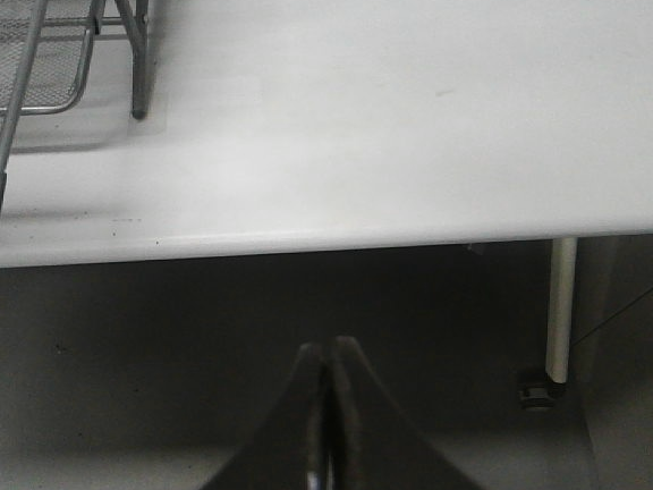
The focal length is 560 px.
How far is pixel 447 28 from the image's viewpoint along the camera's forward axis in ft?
1.568

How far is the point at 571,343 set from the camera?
38.96 inches

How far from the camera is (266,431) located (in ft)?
0.261

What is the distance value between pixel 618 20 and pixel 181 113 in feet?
1.235

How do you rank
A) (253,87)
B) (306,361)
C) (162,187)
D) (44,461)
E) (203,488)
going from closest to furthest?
(203,488)
(306,361)
(162,187)
(253,87)
(44,461)

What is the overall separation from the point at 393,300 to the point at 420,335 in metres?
0.089

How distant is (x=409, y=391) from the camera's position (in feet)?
3.583

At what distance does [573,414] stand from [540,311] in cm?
20.3

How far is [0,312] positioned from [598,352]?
117.3 cm

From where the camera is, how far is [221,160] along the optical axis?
0.425 metres

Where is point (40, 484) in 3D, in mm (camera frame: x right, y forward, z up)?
(-536, 1062, -449)

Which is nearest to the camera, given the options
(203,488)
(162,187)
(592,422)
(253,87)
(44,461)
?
(203,488)

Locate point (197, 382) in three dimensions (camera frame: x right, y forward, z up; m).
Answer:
(-0.257, 1.124, -0.275)

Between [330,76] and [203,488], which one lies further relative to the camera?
[330,76]

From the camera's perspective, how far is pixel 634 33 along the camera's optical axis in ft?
1.548

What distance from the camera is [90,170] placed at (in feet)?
1.387

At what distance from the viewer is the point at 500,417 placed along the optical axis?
1064 millimetres

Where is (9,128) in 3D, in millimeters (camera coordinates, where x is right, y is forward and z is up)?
(-164, 290, 60)

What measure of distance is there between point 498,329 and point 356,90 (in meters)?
0.809

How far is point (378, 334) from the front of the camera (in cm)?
114.0

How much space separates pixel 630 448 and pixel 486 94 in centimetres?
64.5

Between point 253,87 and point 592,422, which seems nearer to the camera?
point 253,87
